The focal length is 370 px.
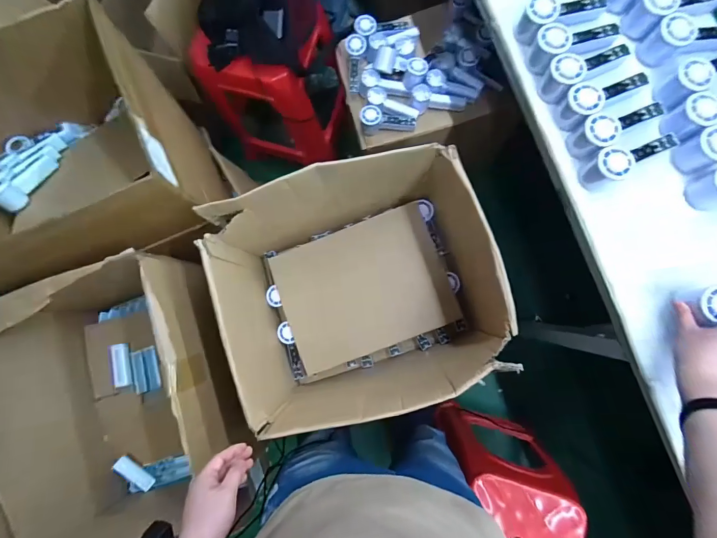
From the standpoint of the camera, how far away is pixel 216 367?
0.841 metres

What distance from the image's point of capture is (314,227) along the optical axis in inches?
34.75

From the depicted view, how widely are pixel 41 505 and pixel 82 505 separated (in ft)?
0.299

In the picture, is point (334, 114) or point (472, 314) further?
point (334, 114)

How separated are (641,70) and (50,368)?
4.332 ft

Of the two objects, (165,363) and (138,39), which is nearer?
(165,363)

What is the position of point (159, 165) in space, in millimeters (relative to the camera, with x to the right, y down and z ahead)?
(-361, -187, 663)

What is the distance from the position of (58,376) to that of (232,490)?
2.059ft

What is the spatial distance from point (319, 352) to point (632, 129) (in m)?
0.727

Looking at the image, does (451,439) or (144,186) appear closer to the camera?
(144,186)

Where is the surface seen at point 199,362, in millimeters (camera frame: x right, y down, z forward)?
(-333, 196, 765)

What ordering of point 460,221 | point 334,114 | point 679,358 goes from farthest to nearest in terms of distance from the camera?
point 334,114
point 460,221
point 679,358

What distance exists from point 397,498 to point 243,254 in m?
0.622

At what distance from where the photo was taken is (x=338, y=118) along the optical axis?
1333 millimetres

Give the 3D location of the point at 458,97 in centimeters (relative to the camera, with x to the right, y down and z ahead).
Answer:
(28.5, -49.0, 104.2)

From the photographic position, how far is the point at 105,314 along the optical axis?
0.998m

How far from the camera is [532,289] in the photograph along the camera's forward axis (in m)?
1.354

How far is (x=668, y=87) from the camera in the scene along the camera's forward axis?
62.6 cm

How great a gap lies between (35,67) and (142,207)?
59.2 centimetres

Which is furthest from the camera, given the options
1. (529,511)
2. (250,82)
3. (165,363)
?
(250,82)

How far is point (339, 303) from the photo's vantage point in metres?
0.829

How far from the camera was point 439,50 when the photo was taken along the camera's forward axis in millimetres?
1061

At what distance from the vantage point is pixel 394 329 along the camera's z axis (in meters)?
0.864
